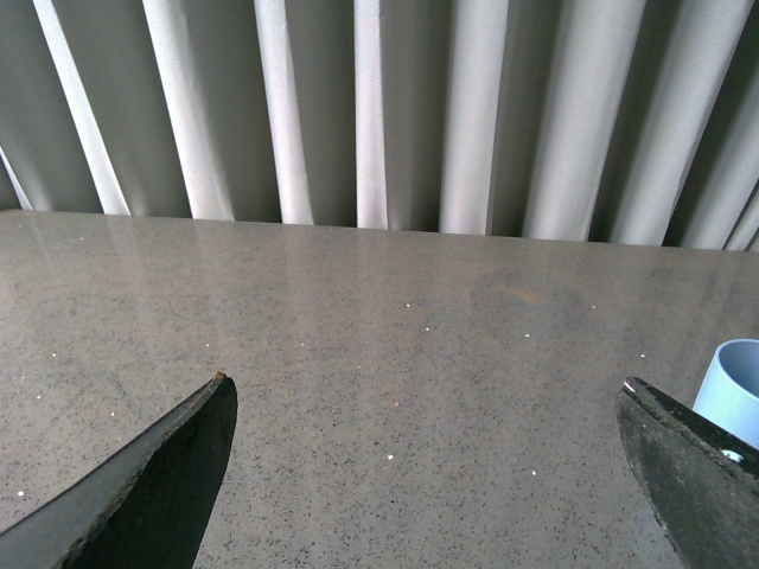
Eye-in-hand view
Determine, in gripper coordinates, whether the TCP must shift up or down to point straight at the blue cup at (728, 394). Down
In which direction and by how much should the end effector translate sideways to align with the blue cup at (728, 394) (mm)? 223 millimeters to the right
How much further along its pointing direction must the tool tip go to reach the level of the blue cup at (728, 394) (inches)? Roughly 6.2 inches
